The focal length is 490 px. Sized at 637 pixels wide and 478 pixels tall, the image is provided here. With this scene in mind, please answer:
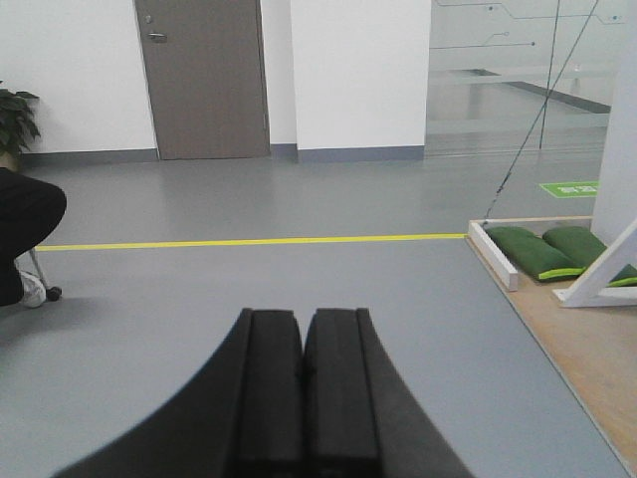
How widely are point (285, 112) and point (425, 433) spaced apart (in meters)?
3.838

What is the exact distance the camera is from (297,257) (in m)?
2.219

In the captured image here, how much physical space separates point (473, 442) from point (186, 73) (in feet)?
10.724

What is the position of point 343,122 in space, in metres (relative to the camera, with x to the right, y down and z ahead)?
(0.276, -0.691, 3.605)

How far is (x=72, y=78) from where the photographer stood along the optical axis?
3750 millimetres

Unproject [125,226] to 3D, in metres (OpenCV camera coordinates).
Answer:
(-0.978, 0.050, 2.685)

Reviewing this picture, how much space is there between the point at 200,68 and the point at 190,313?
2.418m

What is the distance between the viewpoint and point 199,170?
365.0 centimetres

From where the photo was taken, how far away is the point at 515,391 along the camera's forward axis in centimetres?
137.3

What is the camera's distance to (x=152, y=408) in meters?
1.374

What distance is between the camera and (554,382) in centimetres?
140.0

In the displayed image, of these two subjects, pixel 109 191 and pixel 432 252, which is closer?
pixel 432 252

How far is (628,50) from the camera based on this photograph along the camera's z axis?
74.18 inches

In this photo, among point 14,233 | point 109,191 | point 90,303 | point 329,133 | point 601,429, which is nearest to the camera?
point 601,429

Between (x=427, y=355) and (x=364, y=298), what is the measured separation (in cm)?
38.2

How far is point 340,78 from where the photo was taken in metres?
3.491

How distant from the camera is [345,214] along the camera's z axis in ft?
8.833

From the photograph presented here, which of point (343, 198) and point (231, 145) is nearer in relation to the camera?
point (343, 198)

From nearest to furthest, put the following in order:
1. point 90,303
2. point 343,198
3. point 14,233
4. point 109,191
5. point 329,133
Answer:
1. point 14,233
2. point 90,303
3. point 343,198
4. point 109,191
5. point 329,133

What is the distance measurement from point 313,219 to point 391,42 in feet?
5.017

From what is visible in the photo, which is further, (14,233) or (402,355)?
(402,355)

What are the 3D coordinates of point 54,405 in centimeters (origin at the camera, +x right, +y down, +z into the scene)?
(-71.3, 53.4, 140.7)

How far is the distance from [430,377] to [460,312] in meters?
0.388
